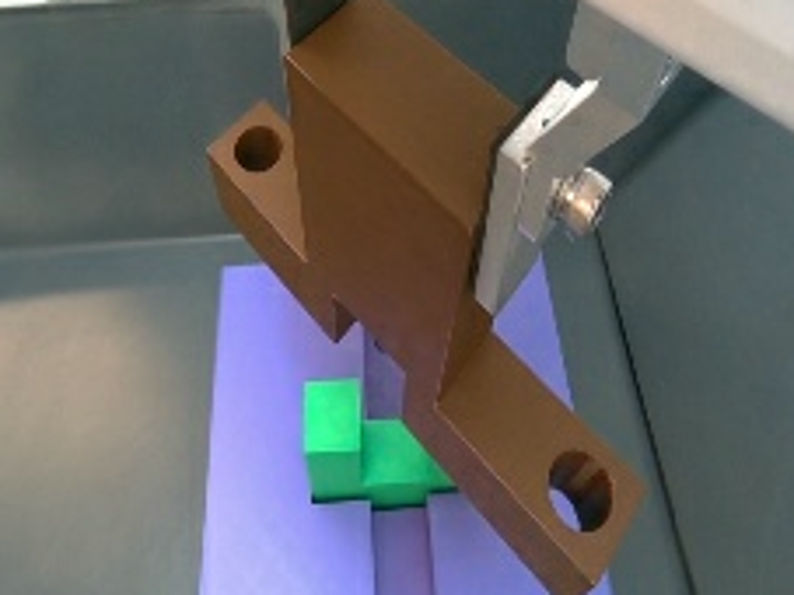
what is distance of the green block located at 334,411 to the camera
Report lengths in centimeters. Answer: Depth: 28.9 centimeters.
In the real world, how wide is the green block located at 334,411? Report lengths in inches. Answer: 1.1 inches
